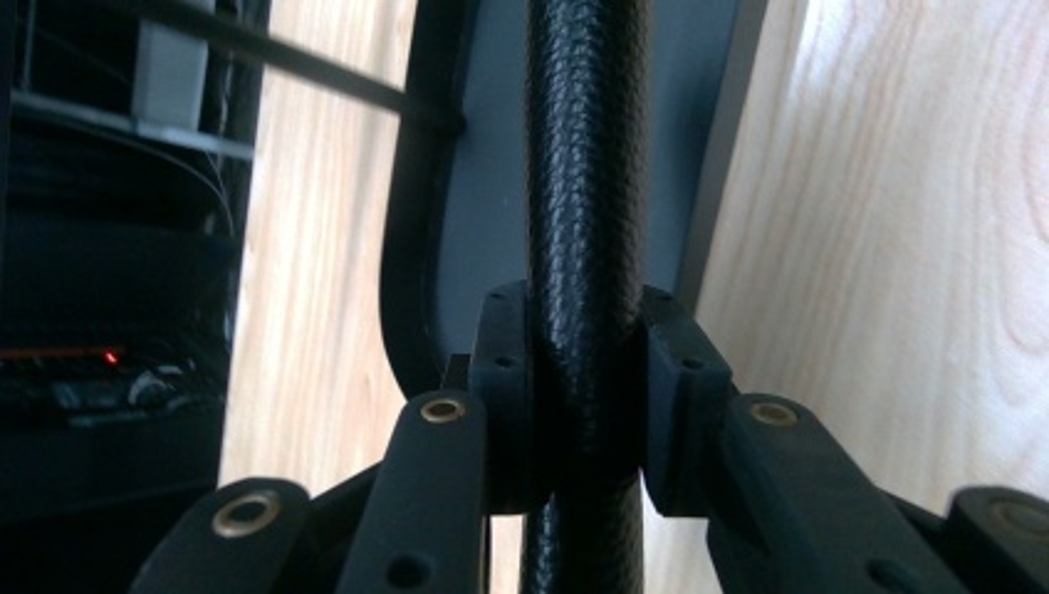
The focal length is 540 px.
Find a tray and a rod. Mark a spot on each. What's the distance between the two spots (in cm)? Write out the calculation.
Tray: at (478, 186), depth: about 27.3 cm
Rod: at (585, 149), depth: about 8.9 cm
Difference across the image: about 4.6 cm
Depth difference = 27.3 - 8.9 = 18.4 cm
Distance = sqrt(difference across the image^2 + depth difference^2) = sqrt(4.6^2 + 18.4^2) = 19.0 cm
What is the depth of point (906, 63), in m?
0.167
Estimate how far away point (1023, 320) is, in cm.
15.1
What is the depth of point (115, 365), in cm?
149.0
